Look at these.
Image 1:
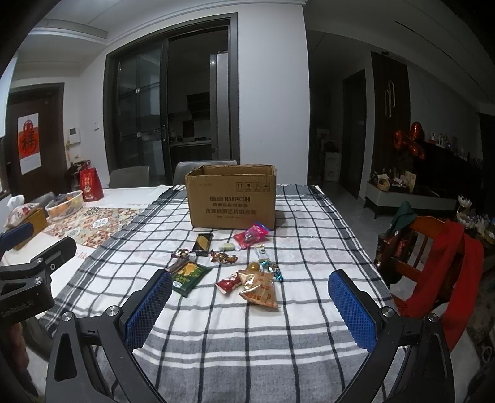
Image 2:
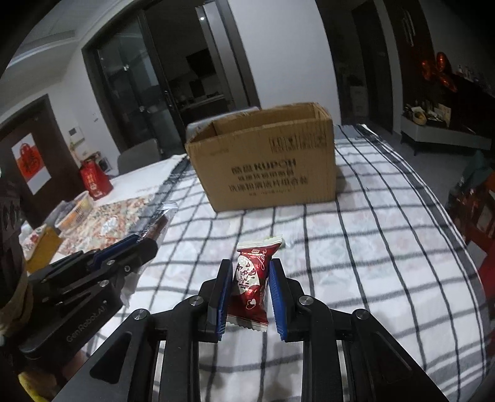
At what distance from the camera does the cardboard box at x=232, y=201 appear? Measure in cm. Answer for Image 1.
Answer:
48.5
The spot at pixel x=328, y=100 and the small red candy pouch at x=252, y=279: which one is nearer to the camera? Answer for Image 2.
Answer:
small red candy pouch at x=252, y=279
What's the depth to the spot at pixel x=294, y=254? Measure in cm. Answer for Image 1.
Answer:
41.9
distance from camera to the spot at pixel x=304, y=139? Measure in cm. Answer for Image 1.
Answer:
149.6
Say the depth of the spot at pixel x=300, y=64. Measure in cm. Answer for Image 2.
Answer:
99.7
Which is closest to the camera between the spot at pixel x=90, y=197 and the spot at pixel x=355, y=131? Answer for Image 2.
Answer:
spot at pixel x=355, y=131
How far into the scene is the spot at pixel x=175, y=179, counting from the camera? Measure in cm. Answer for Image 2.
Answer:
58.6
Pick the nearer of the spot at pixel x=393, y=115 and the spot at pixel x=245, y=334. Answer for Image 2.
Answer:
spot at pixel x=245, y=334
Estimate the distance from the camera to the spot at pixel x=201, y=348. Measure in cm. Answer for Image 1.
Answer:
21.6
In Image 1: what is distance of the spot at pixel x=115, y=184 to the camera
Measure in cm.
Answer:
100.9
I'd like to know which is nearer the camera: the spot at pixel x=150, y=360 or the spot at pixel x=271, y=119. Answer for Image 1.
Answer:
spot at pixel x=150, y=360
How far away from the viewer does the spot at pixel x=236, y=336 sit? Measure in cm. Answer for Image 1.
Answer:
23.7
